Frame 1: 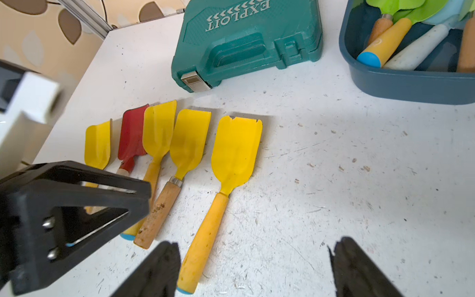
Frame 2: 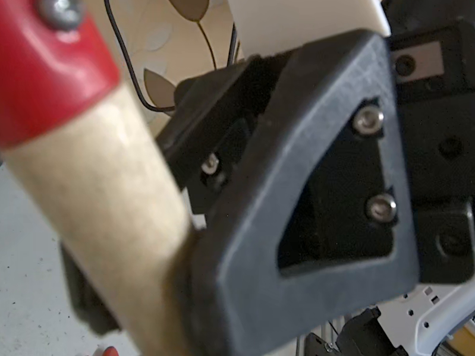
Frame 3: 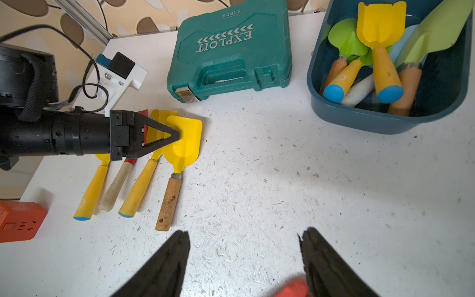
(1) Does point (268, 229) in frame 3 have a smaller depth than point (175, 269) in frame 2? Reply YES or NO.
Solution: NO
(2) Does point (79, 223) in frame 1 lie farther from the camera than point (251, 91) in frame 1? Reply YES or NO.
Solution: NO
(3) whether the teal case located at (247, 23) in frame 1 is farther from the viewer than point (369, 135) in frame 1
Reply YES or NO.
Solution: YES
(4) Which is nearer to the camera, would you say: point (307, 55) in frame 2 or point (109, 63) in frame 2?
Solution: point (109, 63) in frame 2
